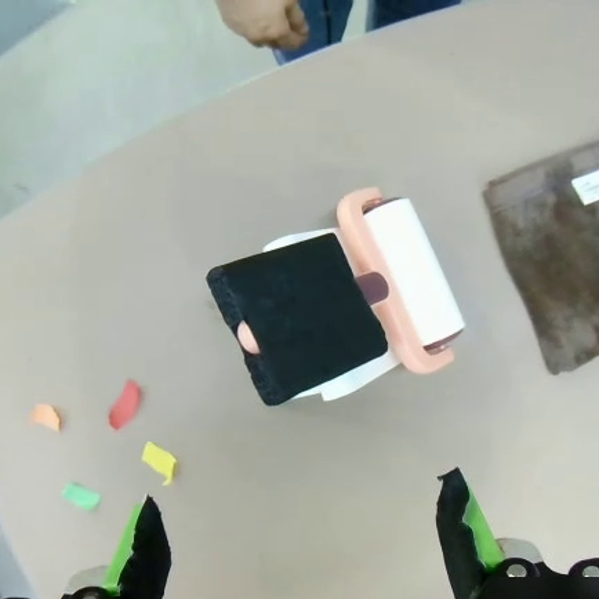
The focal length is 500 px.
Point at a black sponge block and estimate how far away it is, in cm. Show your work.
Location: (297, 296)
Edge pixels: (268, 252), (328, 379)
Span in the image = sqrt((328 - 268)^2 + (379 - 252)^2) = 140 px
Real span ≈ 7.8 cm
Distance = focal length * real span / span in the image = 500 * 7.8 / 140 = 27.9 cm
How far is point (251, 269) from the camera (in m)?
0.27
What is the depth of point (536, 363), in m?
0.36
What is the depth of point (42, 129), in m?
1.43
